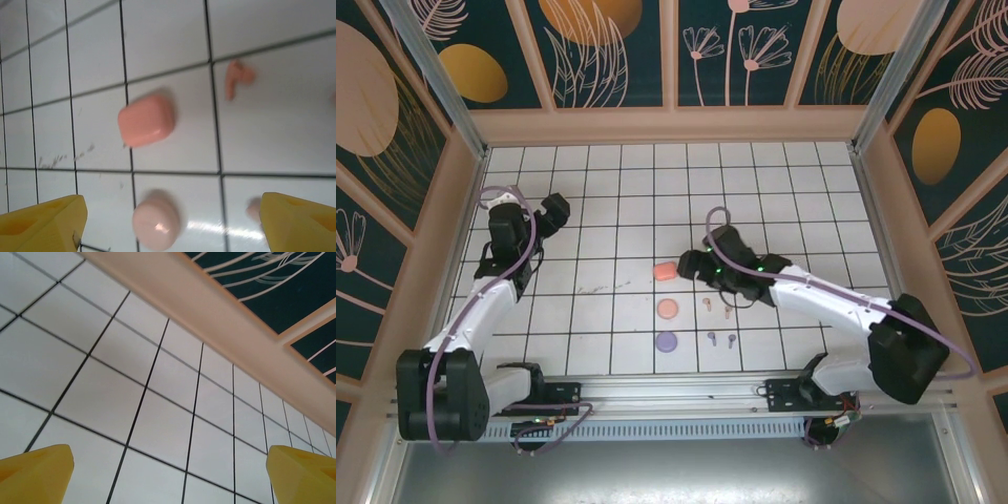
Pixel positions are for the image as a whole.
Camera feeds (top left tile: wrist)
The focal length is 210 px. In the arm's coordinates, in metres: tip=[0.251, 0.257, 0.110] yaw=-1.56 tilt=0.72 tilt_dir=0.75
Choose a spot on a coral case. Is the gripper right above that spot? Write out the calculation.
Coral case: pixel (145, 120)
Spot straight below the gripper: (230, 171)
Offset right in the image ≈ -0.075 m
Offset up in the image ≈ 0.046 m
Image right, in the arm's axes = (cos(yaw), sin(yaw)) = (cos(-1.56), sin(-1.56)) = (0.011, -1.000)
Image up, in the arm's axes = (-sin(yaw), cos(yaw)) = (1.000, 0.011)
Move = offset right · image right + offset up · image up = -0.075 · (0.011, -1.000) + 0.046 · (1.000, 0.011) = (0.045, 0.076) m
Goal = tip + move = (0.251, 0.257) + (0.045, 0.076) = (0.296, 0.333) m
Distance to move = √(0.045² + 0.076²) = 0.088 m
Lined up (within 0.02 m)? 0.088 ≥ 0.02, so no
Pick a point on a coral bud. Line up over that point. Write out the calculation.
Coral bud: pixel (236, 79)
Spot straight below the gripper: (230, 171)
Offset right in the image ≈ 0.010 m
Offset up in the image ≈ 0.076 m
Image right, in the arm's axes = (cos(yaw), sin(yaw)) = (cos(-1.56), sin(-1.56)) = (0.011, -1.000)
Image up, in the arm's axes = (-sin(yaw), cos(yaw)) = (1.000, 0.011)
Move = offset right · image right + offset up · image up = 0.010 · (0.011, -1.000) + 0.076 · (1.000, 0.011) = (0.076, -0.009) m
Goal = tip + move = (0.251, 0.257) + (0.076, -0.009) = (0.327, 0.248) m
Distance to move = √(0.076² + (-0.009)²) = 0.077 m
Lined up before moving (within 0.02 m)? 0.077 ≥ 0.02, so no
